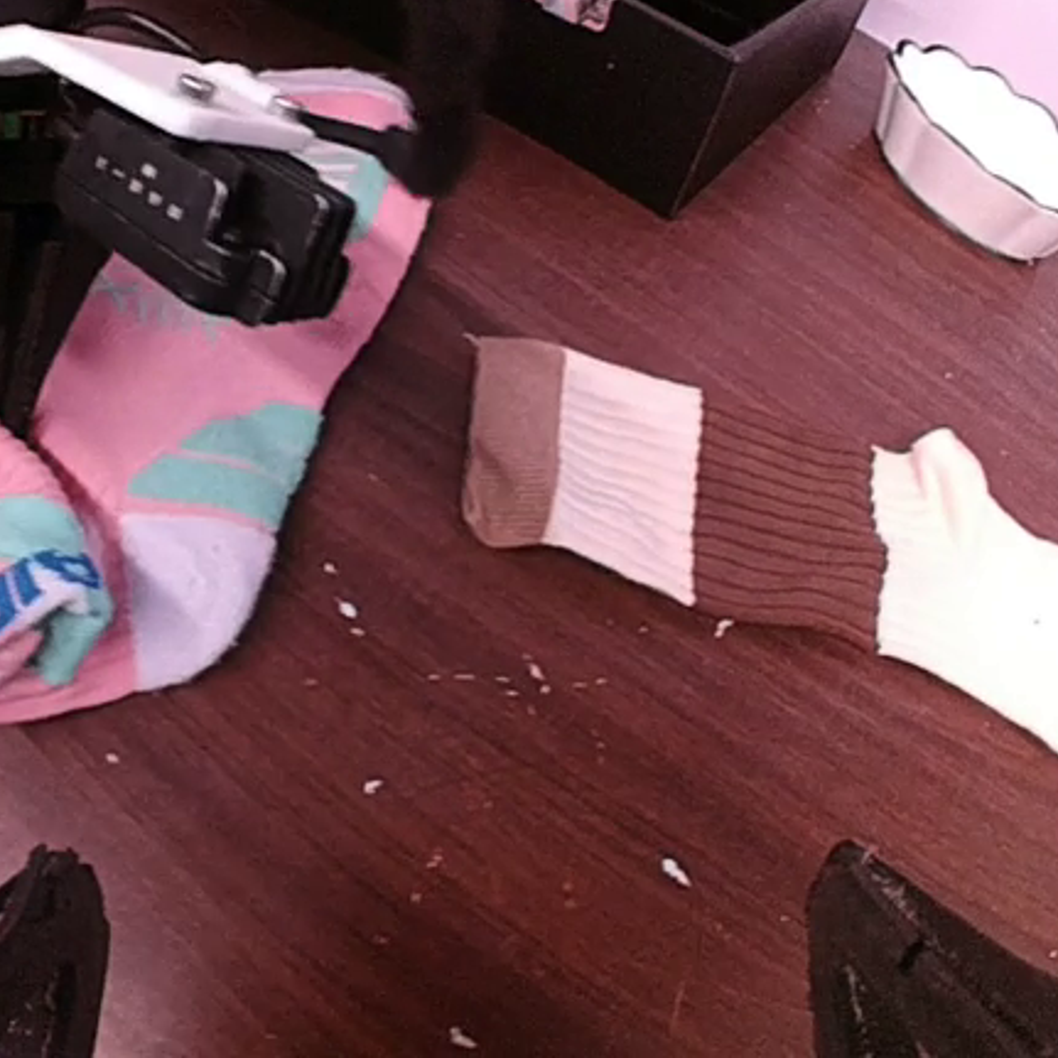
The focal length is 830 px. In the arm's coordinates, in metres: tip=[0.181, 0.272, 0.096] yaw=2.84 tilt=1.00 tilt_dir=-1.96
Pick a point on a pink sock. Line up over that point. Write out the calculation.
Pink sock: at (177, 418)
Spot straight below the gripper: (401, 927)
Gap right in the image ≈ -0.062 m
Gap up in the image ≈ 0.125 m
Image right, in the arm's axes = (cos(yaw), sin(yaw)) = (cos(2.84), sin(2.84)) = (-0.955, 0.297)
Image up, in the arm's axes = (-sin(yaw), cos(yaw)) = (-0.297, -0.955)
Move = gap right × image right + gap up × image up = -0.062 × (-0.955, 0.297) + 0.125 × (-0.297, -0.955) = (0.022, -0.138) m
Target = tip + move = (0.181, 0.272) + (0.022, -0.138) = (0.203, 0.134) m
Length of the move = √(0.022² + (-0.138)²) = 0.140 m
Lined up before moving (within 0.02 m)? 0.140 ≥ 0.02, so no
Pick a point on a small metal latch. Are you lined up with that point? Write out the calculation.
Small metal latch: at (570, 1)
Spot straight below the gripper: (401, 927)
Gap right in the image ≈ 0.051 m
Gap up in the image ≈ 0.277 m
Image right, in the arm's axes = (cos(yaw), sin(yaw)) = (cos(2.84), sin(2.84)) = (-0.955, 0.297)
Image up, in the arm's axes = (-sin(yaw), cos(yaw)) = (-0.297, -0.955)
Move = gap right × image right + gap up × image up = 0.051 × (-0.955, 0.297) + 0.277 × (-0.297, -0.955) = (-0.131, -0.249) m
Target = tip + move = (0.181, 0.272) + (-0.131, -0.249) = (0.050, 0.023) m
Length of the move = √((-0.131)² + (-0.249)²) = 0.281 m
Lined up (within 0.02 m)? 0.281 ≥ 0.02, so no
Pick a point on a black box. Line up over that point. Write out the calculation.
Black box: at (632, 89)
Spot straight below the gripper: (401, 927)
Gap right in the image ≈ 0.076 m
Gap up in the image ≈ 0.257 m
Image right, in the arm's axes = (cos(yaw), sin(yaw)) = (cos(2.84), sin(2.84)) = (-0.955, 0.297)
Image up, in the arm's axes = (-sin(yaw), cos(yaw)) = (-0.297, -0.955)
Move = gap right × image right + gap up × image up = 0.076 × (-0.955, 0.297) + 0.257 × (-0.297, -0.955) = (-0.149, -0.223) m
Target = tip + move = (0.181, 0.272) + (-0.149, -0.223) = (0.032, 0.049) m
Length of the move = √((-0.149)² + (-0.223)²) = 0.268 m
Lined up before moving (within 0.02 m)? 0.268 ≥ 0.02, so no
